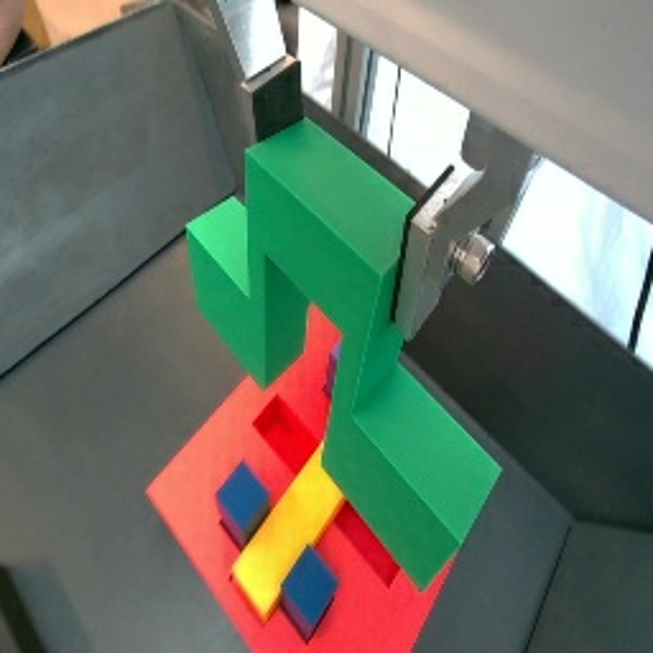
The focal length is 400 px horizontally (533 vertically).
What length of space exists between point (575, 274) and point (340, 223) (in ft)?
1.335

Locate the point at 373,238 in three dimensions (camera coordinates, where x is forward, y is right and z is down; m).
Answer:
(0.120, 0.016, -0.020)

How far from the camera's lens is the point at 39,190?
45.8 centimetres

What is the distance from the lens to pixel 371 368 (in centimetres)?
14.3

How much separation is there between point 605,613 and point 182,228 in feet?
1.860

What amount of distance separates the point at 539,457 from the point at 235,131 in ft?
1.623

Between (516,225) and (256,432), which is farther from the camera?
(516,225)

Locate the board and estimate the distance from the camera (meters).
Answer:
(200,473), 0.360 meters

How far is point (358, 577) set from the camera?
0.332 metres

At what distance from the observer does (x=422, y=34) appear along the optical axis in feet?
0.240

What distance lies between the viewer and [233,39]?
12.7 cm

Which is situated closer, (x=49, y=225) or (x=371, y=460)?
(x=371, y=460)

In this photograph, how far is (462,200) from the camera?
99 mm

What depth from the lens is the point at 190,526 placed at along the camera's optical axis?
0.339 m

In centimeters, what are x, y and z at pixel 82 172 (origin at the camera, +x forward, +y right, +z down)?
(48.4, -29.0, -14.2)

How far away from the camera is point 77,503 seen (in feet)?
1.283

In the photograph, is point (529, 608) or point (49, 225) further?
point (49, 225)

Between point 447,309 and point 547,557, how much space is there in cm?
21.4
